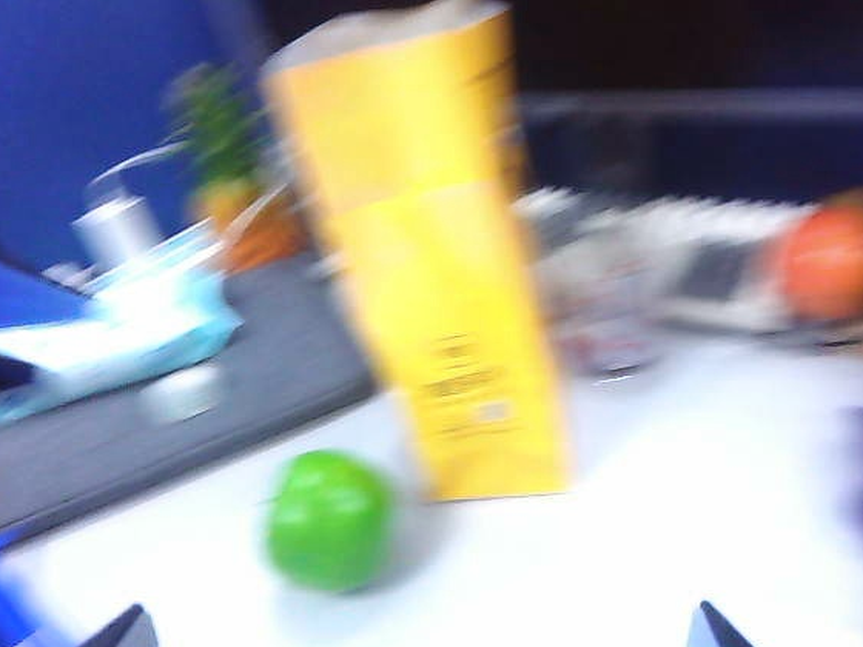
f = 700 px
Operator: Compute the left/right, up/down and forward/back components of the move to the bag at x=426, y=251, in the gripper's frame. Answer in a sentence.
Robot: In gripper coordinates, the offset from the fingertips to the bag at x=426, y=251 is 2.9cm to the left, 6.7cm down and 26.7cm forward.
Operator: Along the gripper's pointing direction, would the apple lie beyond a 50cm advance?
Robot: No
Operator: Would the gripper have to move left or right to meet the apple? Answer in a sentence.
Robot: To center on the apple, the arm must translate left.
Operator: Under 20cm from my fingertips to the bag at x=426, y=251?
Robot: No
